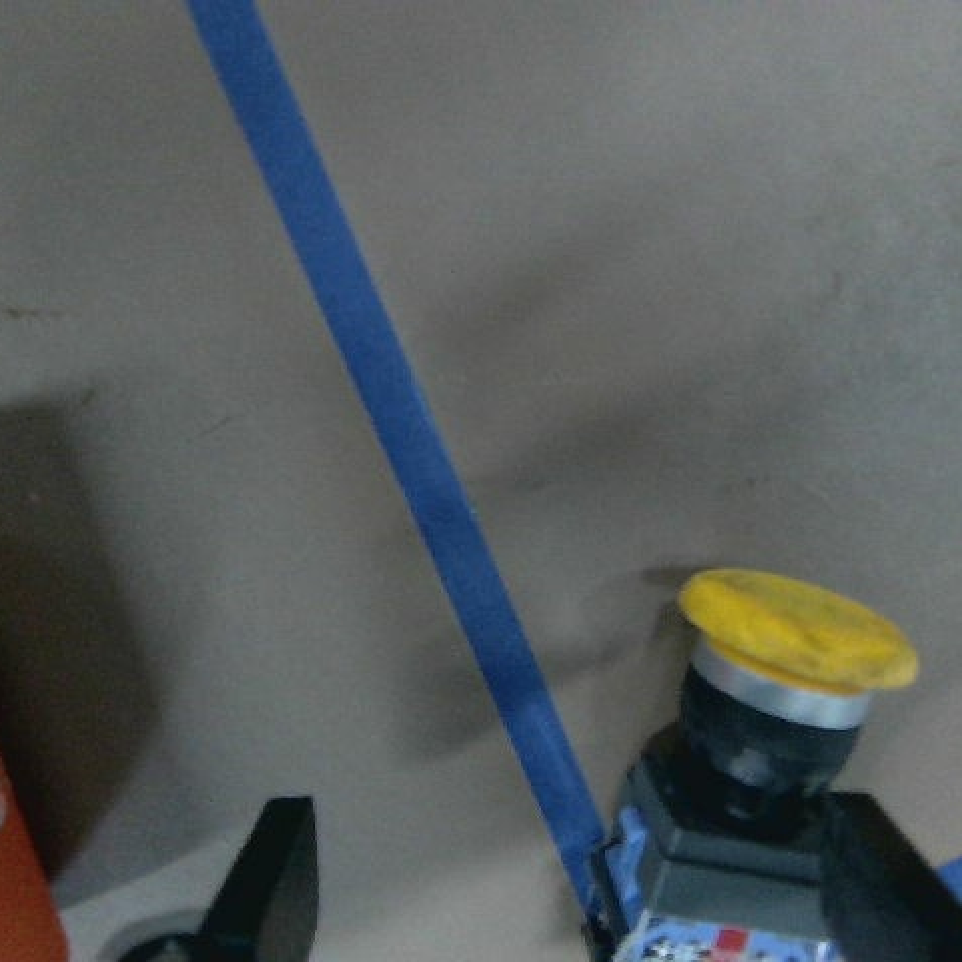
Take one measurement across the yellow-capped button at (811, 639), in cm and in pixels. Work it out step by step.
Physical span ≈ 3.8 cm
Opposite edges: (679, 595), (917, 674)
Apparent span = sqrt((917 - 679)^2 + (674 - 595)^2) = 251 px
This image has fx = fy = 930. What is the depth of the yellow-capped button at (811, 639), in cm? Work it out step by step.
Depth = focal length * physical span / apparent span = 930 * 3.8 / 251 = 14.1 cm
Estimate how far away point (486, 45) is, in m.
0.154
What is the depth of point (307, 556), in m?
0.164
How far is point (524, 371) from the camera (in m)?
0.163
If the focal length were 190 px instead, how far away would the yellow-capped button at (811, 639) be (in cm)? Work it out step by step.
Depth = focal length * physical span / apparent span = 190 * 3.8 / 251 = 2.9 cm
